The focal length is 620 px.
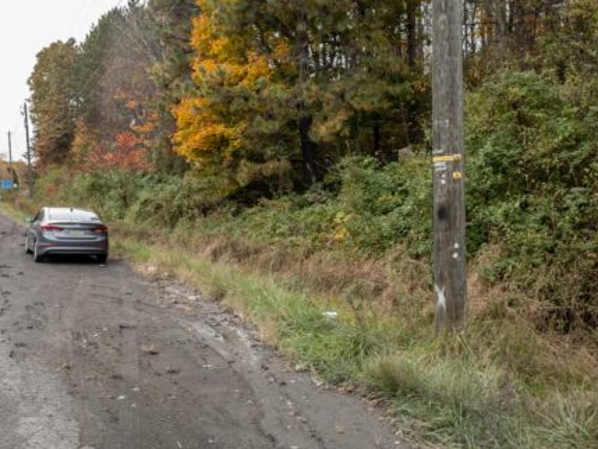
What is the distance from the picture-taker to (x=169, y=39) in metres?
25.6

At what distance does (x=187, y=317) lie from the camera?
29.3 feet

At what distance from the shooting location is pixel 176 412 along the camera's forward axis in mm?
5088

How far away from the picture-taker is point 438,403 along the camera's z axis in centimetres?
505

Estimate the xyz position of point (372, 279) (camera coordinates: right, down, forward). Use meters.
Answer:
(1.12, 0.84, 9.51)

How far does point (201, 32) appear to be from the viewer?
1842 centimetres

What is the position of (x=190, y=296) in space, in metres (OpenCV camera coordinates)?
(-1.88, 1.24, 10.60)

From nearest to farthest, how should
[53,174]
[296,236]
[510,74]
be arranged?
1. [510,74]
2. [296,236]
3. [53,174]

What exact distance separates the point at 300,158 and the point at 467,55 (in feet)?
22.3

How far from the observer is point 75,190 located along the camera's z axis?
117 ft

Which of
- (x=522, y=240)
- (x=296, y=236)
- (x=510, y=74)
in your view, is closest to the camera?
(x=522, y=240)

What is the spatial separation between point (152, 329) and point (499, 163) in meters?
5.67

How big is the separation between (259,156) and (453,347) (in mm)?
12284

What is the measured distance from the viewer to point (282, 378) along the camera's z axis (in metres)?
6.08

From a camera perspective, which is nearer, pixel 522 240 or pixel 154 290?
pixel 522 240

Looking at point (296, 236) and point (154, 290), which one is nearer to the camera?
point (154, 290)

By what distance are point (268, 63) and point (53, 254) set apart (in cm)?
751

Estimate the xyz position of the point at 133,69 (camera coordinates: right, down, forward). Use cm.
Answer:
(-994, -932, 3633)

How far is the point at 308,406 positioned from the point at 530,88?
6830 millimetres

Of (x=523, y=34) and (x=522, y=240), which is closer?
(x=522, y=240)

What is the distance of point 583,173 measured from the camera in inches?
337

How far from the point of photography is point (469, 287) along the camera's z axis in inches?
317

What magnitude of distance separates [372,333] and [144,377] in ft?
7.99
